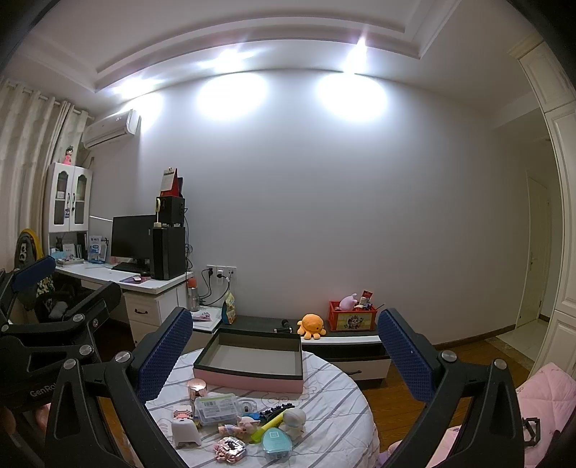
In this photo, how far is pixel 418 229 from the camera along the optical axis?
156.8cm

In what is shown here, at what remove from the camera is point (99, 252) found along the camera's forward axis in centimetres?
168.1

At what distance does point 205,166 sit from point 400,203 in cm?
157.5

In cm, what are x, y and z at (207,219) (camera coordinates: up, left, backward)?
(21.4, 58.7, -164.1)

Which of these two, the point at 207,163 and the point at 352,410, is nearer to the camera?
the point at 352,410

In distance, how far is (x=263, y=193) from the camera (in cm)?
160.4

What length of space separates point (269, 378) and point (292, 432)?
0.525ft

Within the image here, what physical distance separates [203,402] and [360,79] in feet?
7.538

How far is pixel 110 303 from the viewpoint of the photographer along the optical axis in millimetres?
107

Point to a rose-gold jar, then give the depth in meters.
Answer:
[197,389], 0.389 meters

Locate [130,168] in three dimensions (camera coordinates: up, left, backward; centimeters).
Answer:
(74.8, 145.4, -165.4)

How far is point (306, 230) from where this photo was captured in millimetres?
1610

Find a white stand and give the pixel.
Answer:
[185, 433]

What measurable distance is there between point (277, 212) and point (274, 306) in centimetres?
71.2

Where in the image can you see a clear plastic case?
[216, 409]

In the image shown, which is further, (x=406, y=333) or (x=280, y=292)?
(x=280, y=292)

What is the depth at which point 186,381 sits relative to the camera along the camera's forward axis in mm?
459

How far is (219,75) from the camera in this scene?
154.6cm

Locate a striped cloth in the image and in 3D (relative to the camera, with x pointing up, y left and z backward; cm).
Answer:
[334, 392], at (-36.0, -12.7, -45.3)

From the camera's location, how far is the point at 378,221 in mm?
1581

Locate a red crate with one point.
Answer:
(351,318)

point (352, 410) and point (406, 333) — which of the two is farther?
point (352, 410)

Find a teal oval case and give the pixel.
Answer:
(276, 444)
